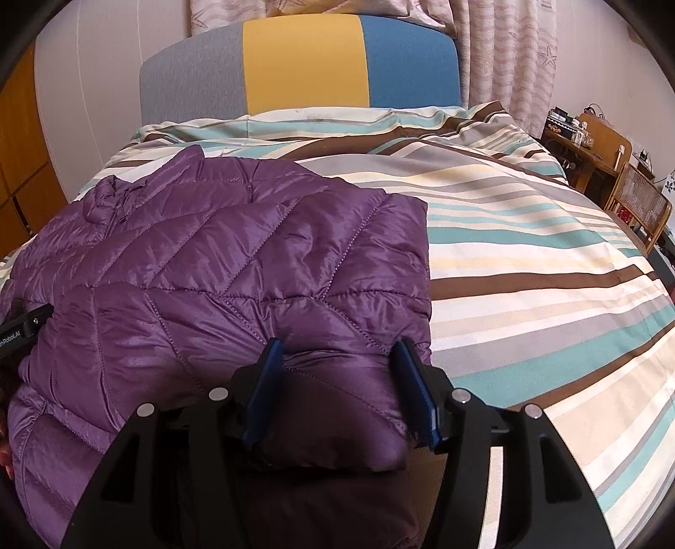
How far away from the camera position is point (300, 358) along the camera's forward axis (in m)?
0.109

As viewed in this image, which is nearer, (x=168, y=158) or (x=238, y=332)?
(x=238, y=332)

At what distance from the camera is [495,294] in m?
0.149

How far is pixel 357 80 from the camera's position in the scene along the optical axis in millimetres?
633

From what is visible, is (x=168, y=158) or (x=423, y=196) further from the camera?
(x=168, y=158)

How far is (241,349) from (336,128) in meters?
0.721

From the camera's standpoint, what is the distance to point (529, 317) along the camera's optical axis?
0.135 metres

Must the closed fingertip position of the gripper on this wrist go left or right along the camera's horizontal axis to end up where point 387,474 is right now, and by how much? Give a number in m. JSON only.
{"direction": "right", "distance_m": 0.019}

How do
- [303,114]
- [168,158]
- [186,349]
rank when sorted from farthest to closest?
[303,114]
[168,158]
[186,349]

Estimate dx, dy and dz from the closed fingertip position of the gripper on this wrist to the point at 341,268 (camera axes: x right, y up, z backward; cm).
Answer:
(0.1, 4.4, -0.2)

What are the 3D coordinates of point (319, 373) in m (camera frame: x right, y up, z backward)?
(-0.007, -0.037, -0.103)

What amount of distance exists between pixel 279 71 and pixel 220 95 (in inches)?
7.60

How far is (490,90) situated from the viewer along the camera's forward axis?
28.20 inches

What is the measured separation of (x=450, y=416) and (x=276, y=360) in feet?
0.226

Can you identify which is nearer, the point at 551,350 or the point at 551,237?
the point at 551,350

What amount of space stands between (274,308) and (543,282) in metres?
0.193

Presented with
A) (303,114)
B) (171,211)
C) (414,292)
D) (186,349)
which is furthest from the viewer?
(303,114)

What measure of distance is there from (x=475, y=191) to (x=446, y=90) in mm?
801

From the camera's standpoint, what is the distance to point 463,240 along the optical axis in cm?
18.4

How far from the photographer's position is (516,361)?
0.384 ft

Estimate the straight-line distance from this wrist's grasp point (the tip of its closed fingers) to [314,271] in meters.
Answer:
0.044

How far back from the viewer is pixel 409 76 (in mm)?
643

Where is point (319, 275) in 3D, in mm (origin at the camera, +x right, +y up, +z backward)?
(-9, 4, -128)

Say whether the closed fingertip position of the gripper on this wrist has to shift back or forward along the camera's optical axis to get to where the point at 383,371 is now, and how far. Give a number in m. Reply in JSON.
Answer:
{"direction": "back", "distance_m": 0.026}

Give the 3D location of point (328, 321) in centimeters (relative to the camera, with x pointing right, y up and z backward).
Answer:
(-0.4, -1.7, -11.4)

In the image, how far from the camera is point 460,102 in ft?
2.379

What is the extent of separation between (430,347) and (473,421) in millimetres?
67
